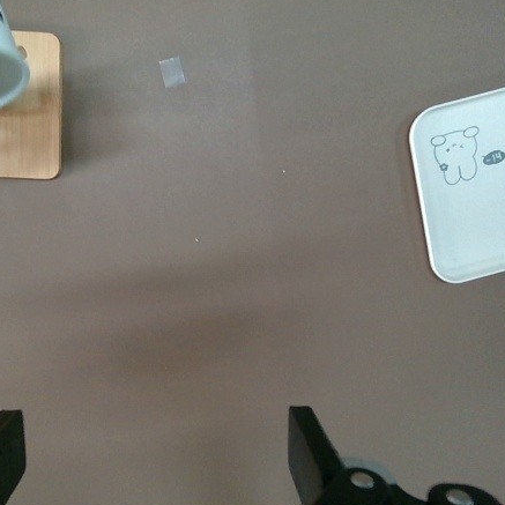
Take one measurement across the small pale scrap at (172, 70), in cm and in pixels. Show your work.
True size ≈ 3.2 cm
Opposite edges: (169, 58), (176, 86)
Size in pixels = √((176 - 169)² + (86 - 58)²) = 29 px
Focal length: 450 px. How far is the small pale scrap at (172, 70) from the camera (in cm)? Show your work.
Distance from the camera = focal length · true size / size in pixels = 450 · 3.2 / 29 = 49.7 cm
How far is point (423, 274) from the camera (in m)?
0.561
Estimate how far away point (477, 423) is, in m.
0.597
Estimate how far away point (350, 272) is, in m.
0.557
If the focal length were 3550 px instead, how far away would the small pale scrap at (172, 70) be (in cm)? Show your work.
Distance from the camera = focal length · true size / size in pixels = 3550 · 3.2 / 29 = 391.7 cm
